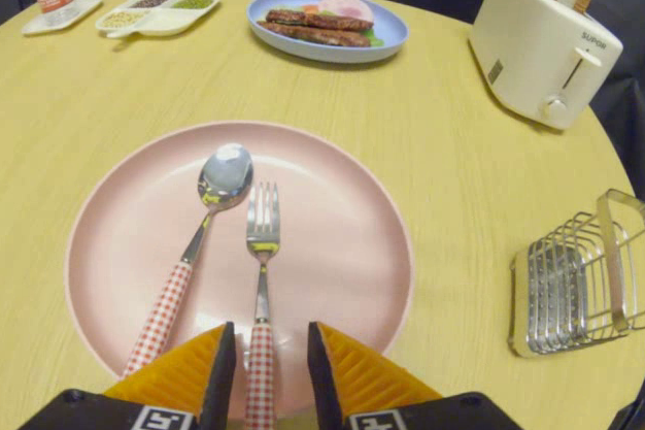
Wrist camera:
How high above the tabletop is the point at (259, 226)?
approx. 0.0 inches
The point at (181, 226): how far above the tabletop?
approx. 0.0 inches
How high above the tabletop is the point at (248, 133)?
approx. 0.9 inches
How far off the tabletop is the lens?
approx. 7.6 inches
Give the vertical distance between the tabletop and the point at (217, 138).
approx. 0.8 inches
